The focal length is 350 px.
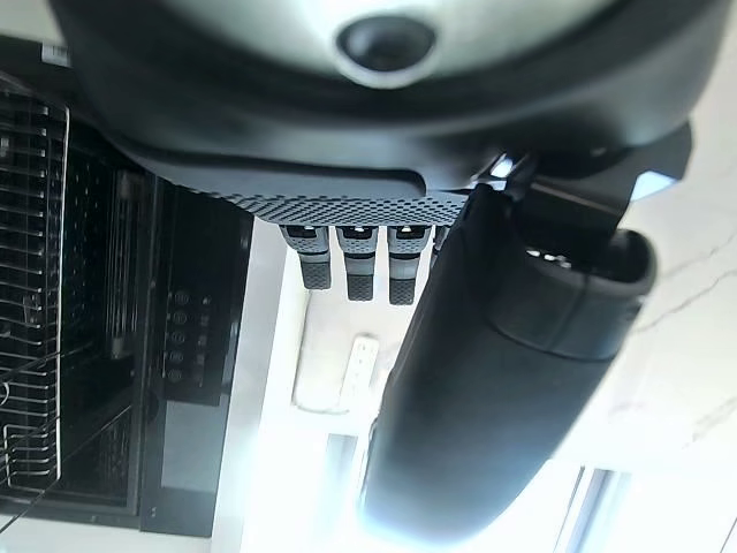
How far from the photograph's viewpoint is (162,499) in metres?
0.425

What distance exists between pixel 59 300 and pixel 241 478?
0.930 feet

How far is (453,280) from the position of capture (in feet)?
0.188

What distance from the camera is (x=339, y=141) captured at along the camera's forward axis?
0.171ft

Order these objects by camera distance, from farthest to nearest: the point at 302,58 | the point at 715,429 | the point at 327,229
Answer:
the point at 715,429, the point at 327,229, the point at 302,58

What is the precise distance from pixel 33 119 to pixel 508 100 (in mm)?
469

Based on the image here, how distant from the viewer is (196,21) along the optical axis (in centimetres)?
3.9

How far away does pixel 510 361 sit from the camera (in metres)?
0.055

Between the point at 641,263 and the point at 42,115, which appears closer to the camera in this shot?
the point at 641,263

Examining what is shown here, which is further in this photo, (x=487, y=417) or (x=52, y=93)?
(x=52, y=93)

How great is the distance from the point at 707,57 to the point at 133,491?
57.9 cm

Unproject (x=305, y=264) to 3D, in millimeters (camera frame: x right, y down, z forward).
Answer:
(-43, -15, 183)

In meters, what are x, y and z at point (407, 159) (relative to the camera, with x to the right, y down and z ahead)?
(0.003, -0.021, 0.055)

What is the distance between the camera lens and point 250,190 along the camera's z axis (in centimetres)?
6.7

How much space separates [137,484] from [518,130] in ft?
1.804

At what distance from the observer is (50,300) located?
369mm

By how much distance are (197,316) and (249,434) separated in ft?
0.501

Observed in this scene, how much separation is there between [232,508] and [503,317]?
50.6 cm

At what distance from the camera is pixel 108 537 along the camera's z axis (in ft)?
1.409

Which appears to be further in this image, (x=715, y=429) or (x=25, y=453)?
(x=715, y=429)

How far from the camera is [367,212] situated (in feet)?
0.316

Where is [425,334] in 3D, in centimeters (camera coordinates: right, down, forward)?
(0.7, 0.7, 6.1)

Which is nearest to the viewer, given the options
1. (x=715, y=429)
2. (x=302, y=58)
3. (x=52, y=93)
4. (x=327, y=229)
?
(x=302, y=58)
